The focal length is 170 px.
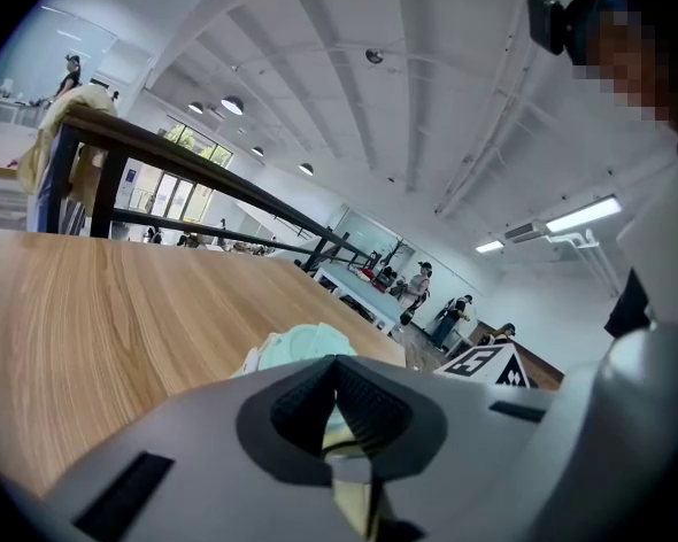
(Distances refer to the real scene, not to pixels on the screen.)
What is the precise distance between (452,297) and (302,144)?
7.33m

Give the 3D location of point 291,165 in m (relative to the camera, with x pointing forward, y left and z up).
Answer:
(5.966, 1.807, 4.080)

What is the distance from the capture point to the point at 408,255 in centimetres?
550.4

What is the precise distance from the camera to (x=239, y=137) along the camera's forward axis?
4713 millimetres

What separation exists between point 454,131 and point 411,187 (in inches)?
112.31

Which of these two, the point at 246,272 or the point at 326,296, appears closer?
the point at 246,272

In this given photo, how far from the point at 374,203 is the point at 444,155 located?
2.85 m

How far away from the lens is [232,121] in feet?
13.02

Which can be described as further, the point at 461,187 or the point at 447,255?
the point at 447,255

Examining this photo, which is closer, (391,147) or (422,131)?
(422,131)

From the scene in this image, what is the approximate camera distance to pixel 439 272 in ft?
16.99

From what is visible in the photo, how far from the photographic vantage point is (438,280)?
5206 mm

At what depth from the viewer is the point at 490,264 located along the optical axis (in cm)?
467.3

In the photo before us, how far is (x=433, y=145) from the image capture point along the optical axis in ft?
9.04

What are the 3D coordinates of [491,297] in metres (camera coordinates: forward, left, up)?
(4.723, -5.055, -0.882)

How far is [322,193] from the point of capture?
237.38 inches

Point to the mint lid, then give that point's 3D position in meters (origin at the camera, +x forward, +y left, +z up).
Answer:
(302,346), at (0.139, 0.030, -0.064)

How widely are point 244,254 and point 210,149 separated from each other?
22.459 ft

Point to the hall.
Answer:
(423, 292)
